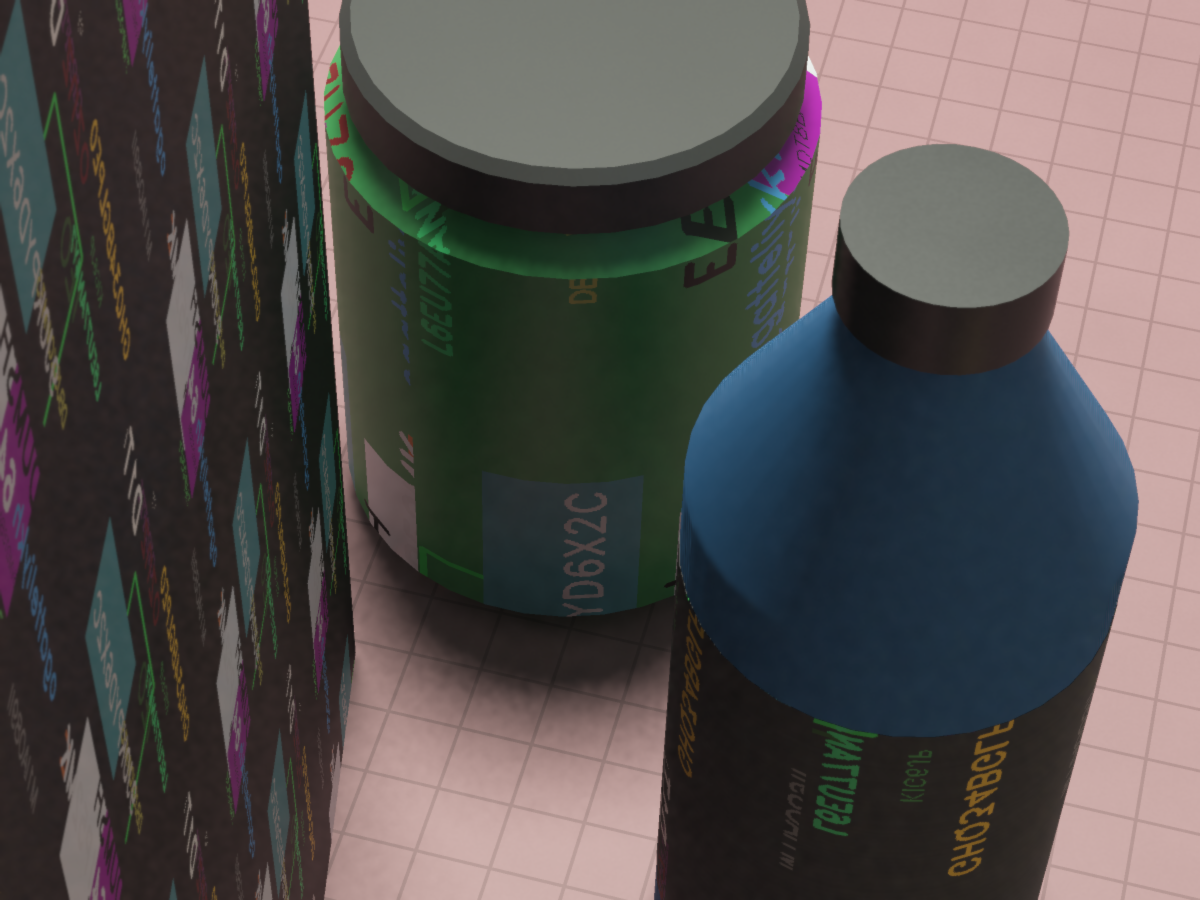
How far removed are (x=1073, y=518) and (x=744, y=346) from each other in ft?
0.39

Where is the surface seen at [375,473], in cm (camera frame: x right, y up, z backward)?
(-4.2, -0.4, -53.6)

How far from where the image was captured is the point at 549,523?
1.696 ft

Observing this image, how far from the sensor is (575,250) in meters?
0.47

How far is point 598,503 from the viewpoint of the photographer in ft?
1.68

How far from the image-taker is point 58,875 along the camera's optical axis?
26.3 cm

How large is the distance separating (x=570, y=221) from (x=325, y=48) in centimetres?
20.2

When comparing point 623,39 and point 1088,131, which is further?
point 1088,131

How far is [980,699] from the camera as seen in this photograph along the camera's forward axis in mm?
399

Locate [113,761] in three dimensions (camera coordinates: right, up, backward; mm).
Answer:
(-49, -32, -288)

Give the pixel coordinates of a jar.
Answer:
[557,271]

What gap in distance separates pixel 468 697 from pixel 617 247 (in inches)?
4.21

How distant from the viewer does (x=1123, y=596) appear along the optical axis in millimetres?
552

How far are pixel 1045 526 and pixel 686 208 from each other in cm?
10.3

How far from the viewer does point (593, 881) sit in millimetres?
508

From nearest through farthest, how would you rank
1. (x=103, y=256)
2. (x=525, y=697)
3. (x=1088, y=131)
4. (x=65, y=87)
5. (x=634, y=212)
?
(x=65, y=87), (x=103, y=256), (x=634, y=212), (x=525, y=697), (x=1088, y=131)

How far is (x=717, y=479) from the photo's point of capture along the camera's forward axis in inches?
15.86

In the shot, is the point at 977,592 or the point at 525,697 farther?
the point at 525,697
